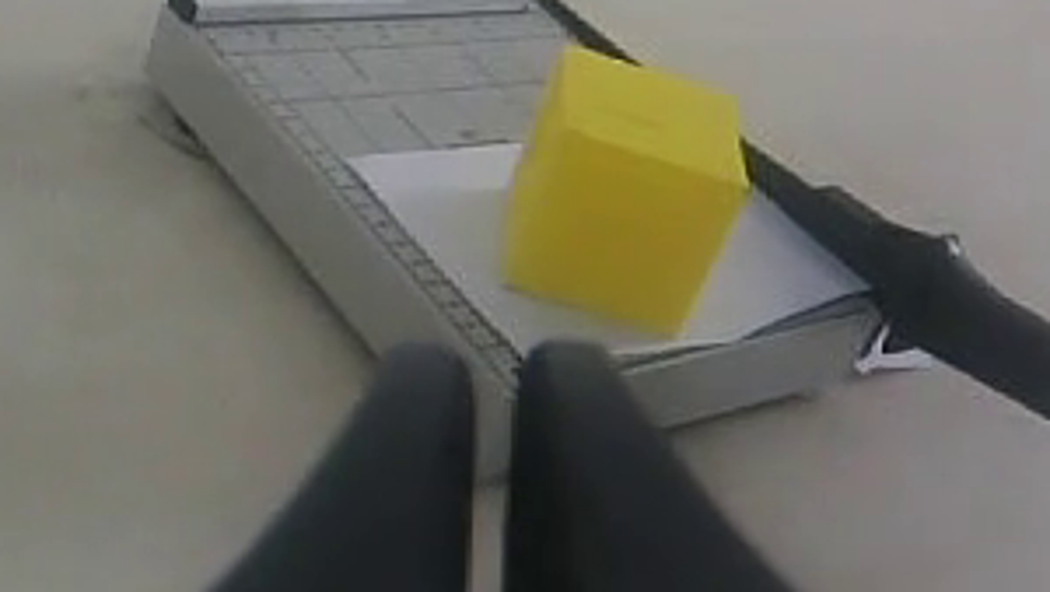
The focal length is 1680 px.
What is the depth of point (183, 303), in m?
0.532
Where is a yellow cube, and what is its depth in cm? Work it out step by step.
Location: (624, 190)
Endpoints: (584, 312), (670, 75)
Span in pixels = sqrt((670 - 584)**2 + (312 - 75)**2) = 252 px
Real span ~ 8.2 cm
Distance from the camera = focal length * real span / span in pixels = 1680 * 8.2 / 252 = 54.7 cm
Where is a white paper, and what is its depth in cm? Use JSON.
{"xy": [456, 190], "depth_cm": 56.8}
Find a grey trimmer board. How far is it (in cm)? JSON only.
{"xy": [295, 61], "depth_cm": 61.0}
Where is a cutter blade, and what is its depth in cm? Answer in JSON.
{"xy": [995, 341], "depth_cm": 57.1}
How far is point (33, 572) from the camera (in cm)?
42.2
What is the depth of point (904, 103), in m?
0.857
